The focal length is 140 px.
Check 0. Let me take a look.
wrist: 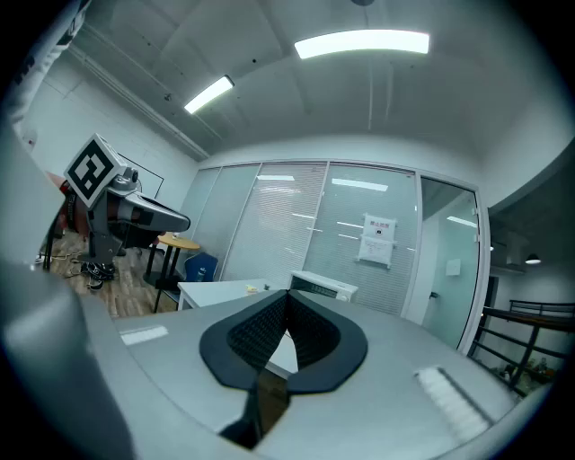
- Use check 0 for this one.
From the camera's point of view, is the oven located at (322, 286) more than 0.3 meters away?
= Yes.
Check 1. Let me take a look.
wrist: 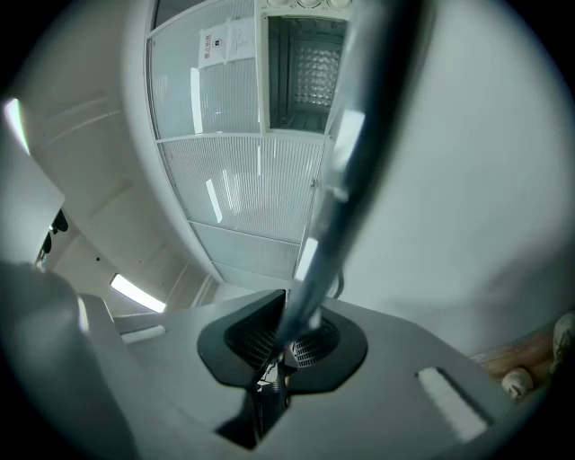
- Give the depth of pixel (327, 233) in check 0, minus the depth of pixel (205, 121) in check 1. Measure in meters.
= 0.61
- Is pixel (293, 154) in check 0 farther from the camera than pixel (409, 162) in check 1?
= Yes.
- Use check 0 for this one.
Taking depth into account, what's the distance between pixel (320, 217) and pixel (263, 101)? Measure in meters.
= 2.53
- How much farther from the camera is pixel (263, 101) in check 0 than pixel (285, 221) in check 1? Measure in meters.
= 0.72
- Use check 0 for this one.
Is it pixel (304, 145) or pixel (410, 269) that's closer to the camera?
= pixel (410, 269)
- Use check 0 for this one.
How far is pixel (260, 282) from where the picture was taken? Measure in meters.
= 1.28
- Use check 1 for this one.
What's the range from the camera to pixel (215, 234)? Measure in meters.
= 1.75
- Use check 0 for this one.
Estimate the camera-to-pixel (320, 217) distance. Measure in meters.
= 1.46
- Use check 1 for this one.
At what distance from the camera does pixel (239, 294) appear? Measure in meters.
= 3.15
